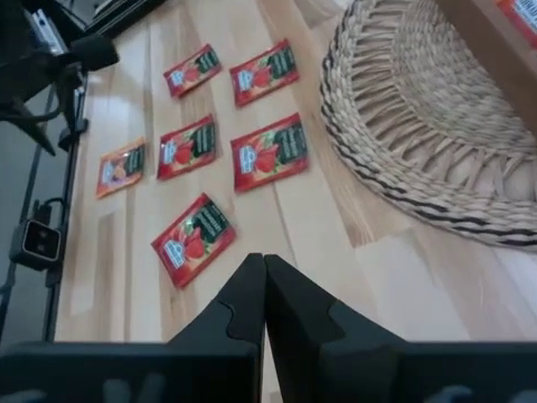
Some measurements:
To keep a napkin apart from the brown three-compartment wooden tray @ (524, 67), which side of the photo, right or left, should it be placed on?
left
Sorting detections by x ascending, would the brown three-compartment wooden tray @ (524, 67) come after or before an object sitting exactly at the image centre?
after
